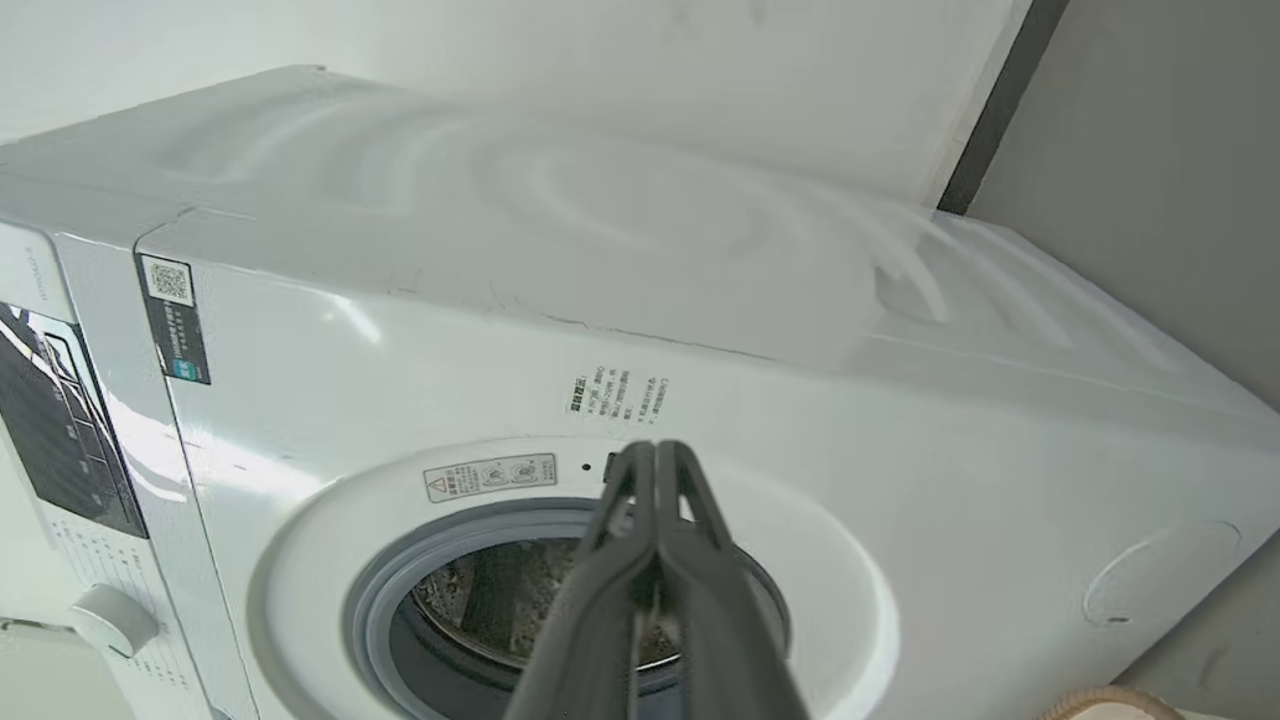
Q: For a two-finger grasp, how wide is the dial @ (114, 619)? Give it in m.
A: Approximately 0.055 m.
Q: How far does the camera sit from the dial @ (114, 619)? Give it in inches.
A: Approximately 16.2 in.
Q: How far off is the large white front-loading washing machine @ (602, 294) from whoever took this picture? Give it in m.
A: Approximately 0.328 m.
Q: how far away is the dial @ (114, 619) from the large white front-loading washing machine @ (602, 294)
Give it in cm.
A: Approximately 41.1 cm.
